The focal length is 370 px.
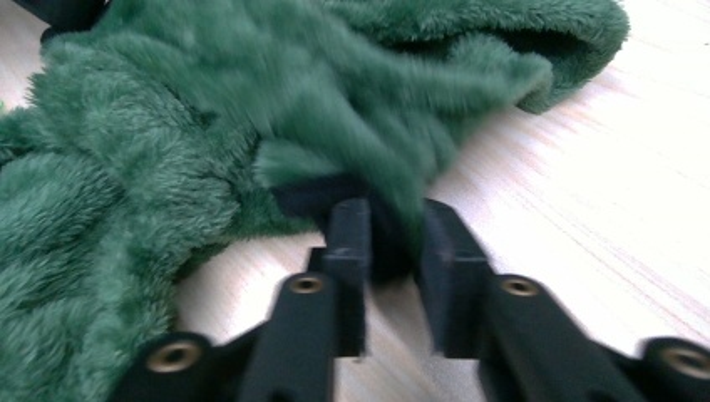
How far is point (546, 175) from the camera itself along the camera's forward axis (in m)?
0.13

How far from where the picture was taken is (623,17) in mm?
94

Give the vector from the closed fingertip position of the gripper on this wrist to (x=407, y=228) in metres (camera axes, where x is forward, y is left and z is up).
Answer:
(-0.023, -0.004, 0.000)

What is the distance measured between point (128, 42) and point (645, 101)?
18.0 centimetres

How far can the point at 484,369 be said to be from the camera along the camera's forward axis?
2.71 inches

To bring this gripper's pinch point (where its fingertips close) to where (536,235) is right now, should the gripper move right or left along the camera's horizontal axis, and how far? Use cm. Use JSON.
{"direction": "right", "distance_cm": 5.3}

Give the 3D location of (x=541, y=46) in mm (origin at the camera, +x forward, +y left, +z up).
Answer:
(107, -55, 46)

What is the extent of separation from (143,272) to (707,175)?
182 mm

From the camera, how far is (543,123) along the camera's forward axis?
143mm

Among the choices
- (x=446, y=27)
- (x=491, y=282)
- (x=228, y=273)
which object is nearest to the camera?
(x=491, y=282)

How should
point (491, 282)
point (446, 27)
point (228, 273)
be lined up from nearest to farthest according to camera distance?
point (491, 282) < point (446, 27) < point (228, 273)

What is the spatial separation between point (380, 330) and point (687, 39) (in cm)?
18.2

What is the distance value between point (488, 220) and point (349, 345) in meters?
0.07

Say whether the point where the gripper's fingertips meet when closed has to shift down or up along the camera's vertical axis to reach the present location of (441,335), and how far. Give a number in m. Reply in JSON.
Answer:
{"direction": "down", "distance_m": 0.021}

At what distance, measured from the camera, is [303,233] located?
0.373 feet

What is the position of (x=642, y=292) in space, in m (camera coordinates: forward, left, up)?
(0.114, -0.091, -0.029)

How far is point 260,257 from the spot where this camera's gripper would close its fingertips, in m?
0.04

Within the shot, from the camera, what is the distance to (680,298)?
0.11 m

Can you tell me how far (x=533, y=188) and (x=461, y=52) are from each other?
60mm

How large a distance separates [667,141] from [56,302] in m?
0.20

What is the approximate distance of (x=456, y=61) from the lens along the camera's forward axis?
0.10 meters

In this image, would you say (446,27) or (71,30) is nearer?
(446,27)

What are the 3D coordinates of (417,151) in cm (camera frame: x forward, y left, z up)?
(9.4, -1.6, 1.3)

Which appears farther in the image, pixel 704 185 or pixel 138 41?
pixel 704 185

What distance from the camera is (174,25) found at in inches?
3.55

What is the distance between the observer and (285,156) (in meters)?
0.09

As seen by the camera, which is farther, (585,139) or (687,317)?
(585,139)
